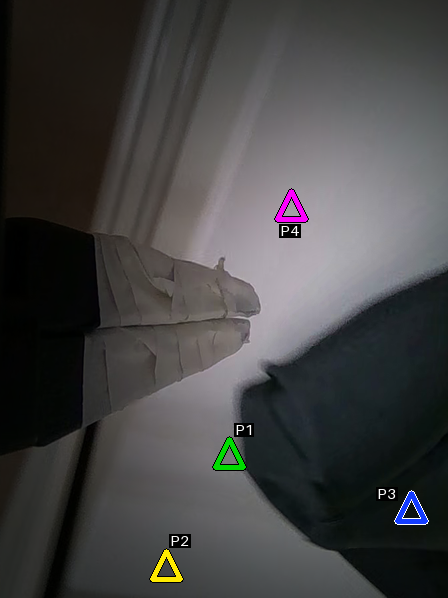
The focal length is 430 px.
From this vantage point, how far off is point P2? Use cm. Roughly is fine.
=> 50 centimeters
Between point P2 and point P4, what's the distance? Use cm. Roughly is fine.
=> 45 centimeters
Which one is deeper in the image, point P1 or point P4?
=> Point P1
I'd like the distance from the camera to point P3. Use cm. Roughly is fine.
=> 25 centimeters
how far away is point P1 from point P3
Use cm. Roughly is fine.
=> 18 centimeters
